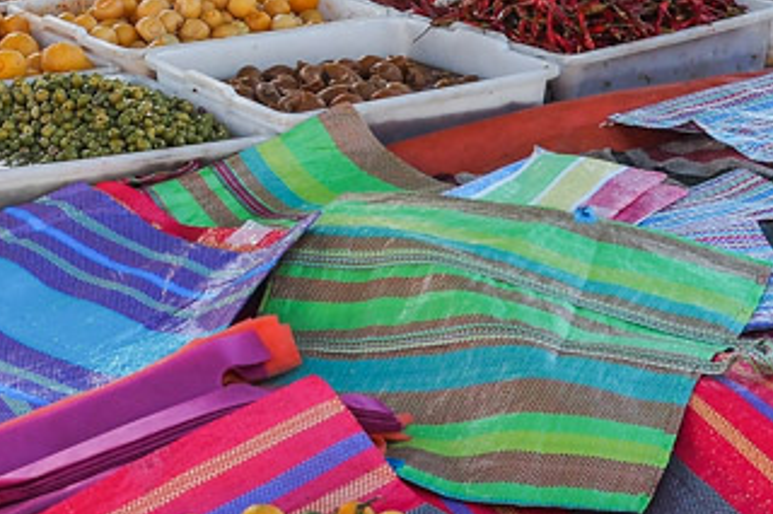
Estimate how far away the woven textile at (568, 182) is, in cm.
246.9
